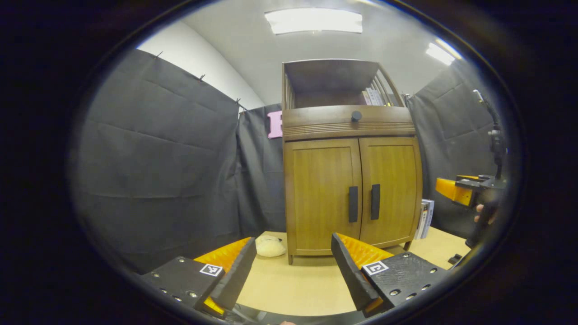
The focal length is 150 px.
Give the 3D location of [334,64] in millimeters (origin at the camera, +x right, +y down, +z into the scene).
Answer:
(273, -672, 625)

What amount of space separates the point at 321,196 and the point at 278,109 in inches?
53.81

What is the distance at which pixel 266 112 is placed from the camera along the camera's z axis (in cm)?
155.8

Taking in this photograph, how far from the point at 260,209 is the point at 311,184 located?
1.009 m

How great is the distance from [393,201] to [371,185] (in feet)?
0.367

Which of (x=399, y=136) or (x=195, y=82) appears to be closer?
(x=399, y=136)

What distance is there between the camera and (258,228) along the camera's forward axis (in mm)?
1325

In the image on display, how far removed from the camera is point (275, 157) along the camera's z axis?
1.436 metres

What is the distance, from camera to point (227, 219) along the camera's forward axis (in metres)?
1.190

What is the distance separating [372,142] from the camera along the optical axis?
0.452 m

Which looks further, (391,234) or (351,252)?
(391,234)

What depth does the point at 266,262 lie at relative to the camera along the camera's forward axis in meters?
0.608

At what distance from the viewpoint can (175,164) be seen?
2.523ft

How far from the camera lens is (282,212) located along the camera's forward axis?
1.330 m

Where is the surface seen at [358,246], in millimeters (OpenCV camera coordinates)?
(67, 89, 106)

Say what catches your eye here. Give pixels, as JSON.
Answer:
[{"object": "table", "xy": [293, 289]}]

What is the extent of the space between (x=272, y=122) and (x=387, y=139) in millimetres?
1285

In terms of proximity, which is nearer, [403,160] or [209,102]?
[403,160]
